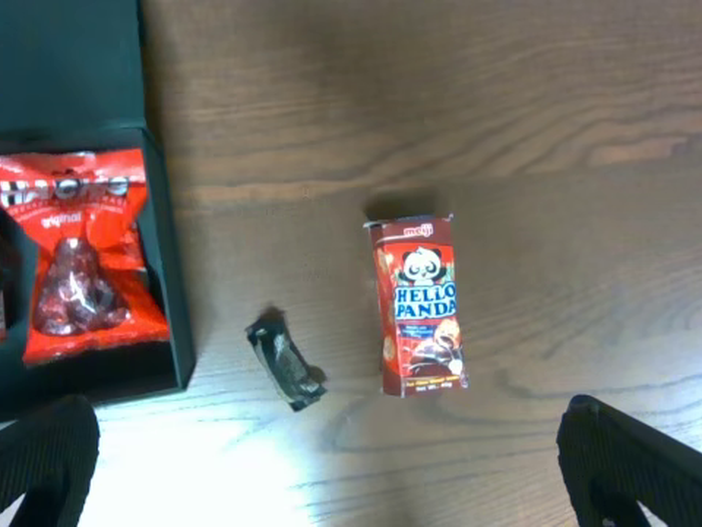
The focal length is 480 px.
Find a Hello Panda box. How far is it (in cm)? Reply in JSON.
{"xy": [413, 249], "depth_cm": 37.7}
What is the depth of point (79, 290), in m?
0.331
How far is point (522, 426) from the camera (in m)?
0.449
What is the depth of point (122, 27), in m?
0.332
